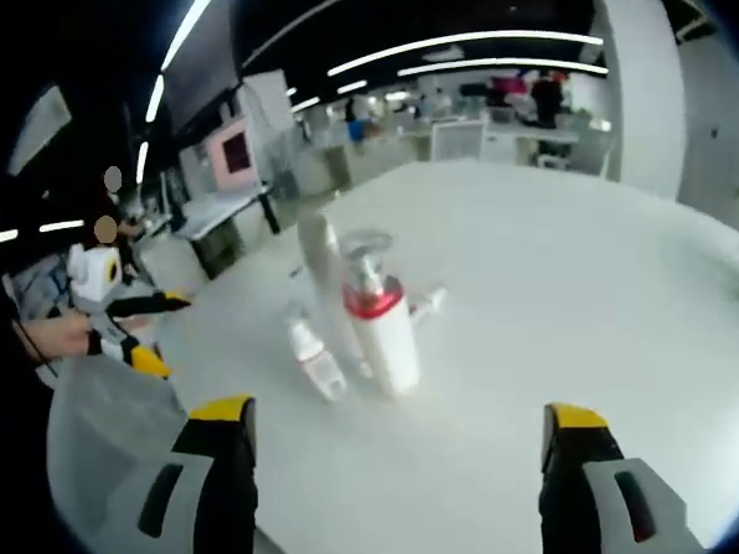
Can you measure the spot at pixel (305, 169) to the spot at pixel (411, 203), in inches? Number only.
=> 130.2
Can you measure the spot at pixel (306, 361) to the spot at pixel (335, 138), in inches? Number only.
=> 132.0
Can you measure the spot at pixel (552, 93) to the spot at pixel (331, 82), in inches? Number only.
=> 154.7
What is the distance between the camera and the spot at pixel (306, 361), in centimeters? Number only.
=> 21.1
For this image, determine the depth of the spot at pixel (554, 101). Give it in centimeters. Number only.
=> 235.4
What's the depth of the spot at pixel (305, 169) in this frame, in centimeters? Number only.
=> 350.1
